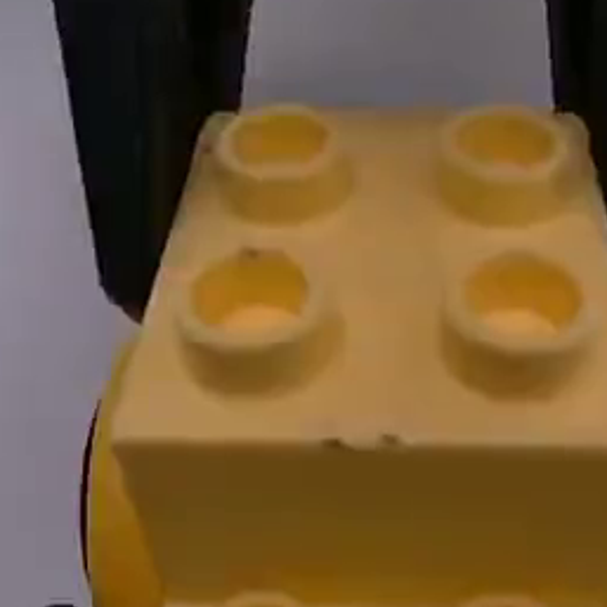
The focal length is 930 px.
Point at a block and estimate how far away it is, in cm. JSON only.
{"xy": [388, 270], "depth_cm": 6.7}
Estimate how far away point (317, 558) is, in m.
0.06
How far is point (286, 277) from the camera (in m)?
0.07
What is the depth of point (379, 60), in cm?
19.3
